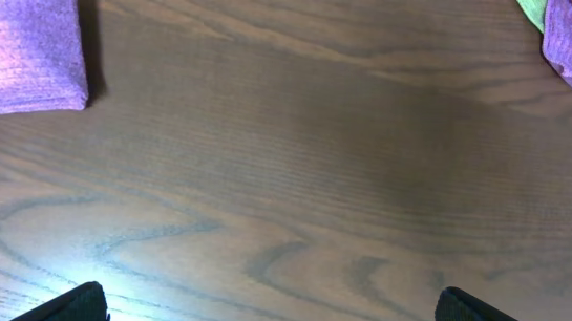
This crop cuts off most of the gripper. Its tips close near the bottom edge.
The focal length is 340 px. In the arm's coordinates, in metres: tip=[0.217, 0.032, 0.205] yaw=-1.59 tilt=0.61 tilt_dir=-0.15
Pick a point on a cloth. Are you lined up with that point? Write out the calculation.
Cloth: pixel (8, 43)
Where the gripper would land, going straight down: (245, 268)
Gap right in the picture: about -0.194 m
Gap up in the picture: about 0.177 m
Picture right, in the arm's axes = (cos(yaw), sin(yaw)) = (cos(-1.59), sin(-1.59)) = (-0.019, -1.000)
Picture up, in the arm's axes = (-sin(yaw), cos(yaw)) = (1.000, -0.019)
Move = gap right * picture right + gap up * picture up = -0.194 * (-0.019, -1.000) + 0.177 * (1.000, -0.019) = (0.181, 0.191) m
New position = tip + move = (0.217, 0.032) + (0.181, 0.191) = (0.398, 0.223) m
Length of the move = sqrt(0.181^2 + 0.191^2) = 0.263 m
Lined up (within 0.02 m)? 0.263 >= 0.02, so no
